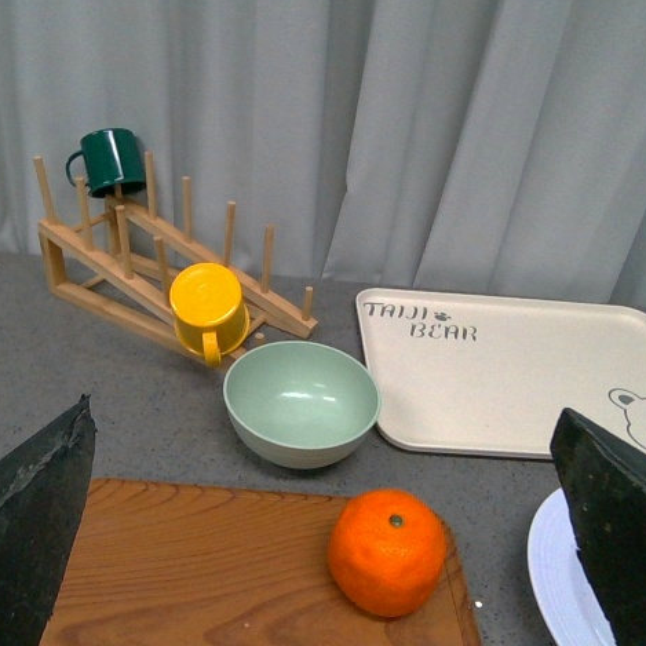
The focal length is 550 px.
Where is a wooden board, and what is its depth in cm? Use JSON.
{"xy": [178, 564], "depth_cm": 38.2}
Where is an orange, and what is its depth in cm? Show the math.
Pixel: (386, 555)
Endpoints: (360, 606), (415, 497)
Span in the image = √((415 − 360)² + (606 − 497)²) = 122 px
True span ≈ 7.5 cm
Depth = focal length × true span ÷ span in the image = 550 × 7.5 ÷ 122 = 33.8 cm
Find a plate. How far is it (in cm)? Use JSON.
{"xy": [569, 608], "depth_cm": 35.6}
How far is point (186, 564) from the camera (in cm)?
38.2
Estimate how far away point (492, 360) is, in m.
0.626
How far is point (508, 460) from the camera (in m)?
0.500
